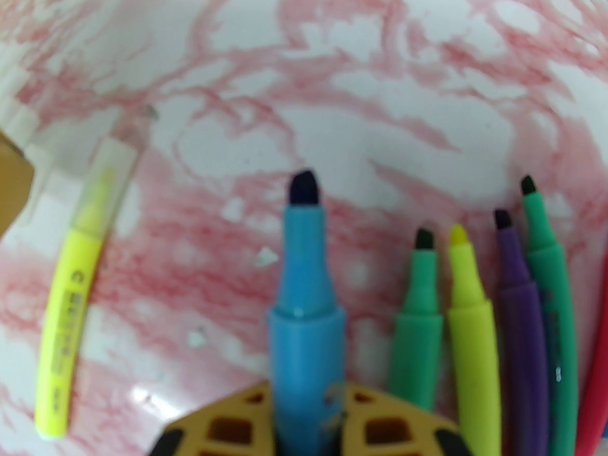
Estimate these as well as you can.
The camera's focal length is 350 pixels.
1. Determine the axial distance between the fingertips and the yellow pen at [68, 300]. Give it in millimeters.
19 mm.
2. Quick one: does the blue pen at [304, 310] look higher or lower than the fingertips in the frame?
Higher.
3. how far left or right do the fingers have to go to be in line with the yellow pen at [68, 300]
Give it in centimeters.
Left: 9.0 cm.
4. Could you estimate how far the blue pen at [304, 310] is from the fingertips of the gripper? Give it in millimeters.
48 mm.
